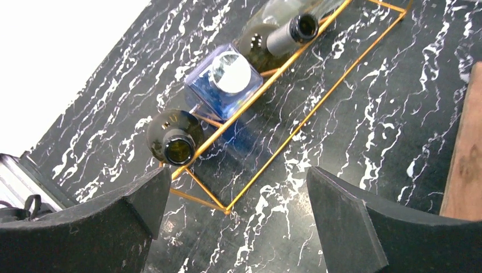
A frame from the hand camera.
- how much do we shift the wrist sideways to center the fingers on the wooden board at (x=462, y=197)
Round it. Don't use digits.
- Right: thirty-one centimetres.
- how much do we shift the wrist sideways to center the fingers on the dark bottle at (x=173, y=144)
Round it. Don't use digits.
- Left: five centimetres.
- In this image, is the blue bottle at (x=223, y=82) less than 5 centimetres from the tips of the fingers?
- No.
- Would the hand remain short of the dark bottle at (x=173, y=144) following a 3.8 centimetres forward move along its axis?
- Yes.
